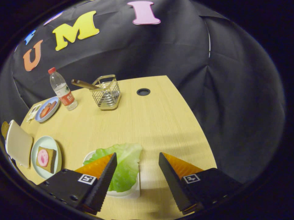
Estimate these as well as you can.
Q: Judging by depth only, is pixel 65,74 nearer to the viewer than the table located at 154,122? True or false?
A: False.
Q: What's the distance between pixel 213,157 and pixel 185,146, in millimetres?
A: About 89 millimetres.
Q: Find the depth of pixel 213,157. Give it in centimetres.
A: Approximately 17.3 centimetres.
